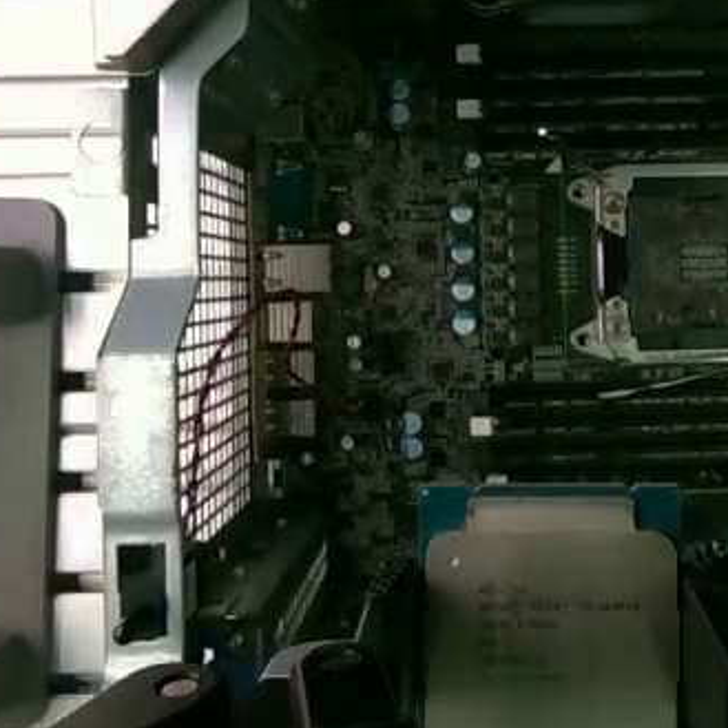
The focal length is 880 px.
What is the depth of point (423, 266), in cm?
33.4
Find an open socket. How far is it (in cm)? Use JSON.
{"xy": [700, 264], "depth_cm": 33.4}
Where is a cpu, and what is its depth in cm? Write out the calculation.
Pixel: (549, 640)
Edges: (425, 623), (678, 623)
Span in pixels = 678 - 425 = 253 px
Physical span ≈ 4.2 cm
Depth = focal length * physical span / span in pixels = 880 * 4.2 / 253 = 14.6 cm
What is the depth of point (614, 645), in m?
0.147
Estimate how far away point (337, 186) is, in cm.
33.4
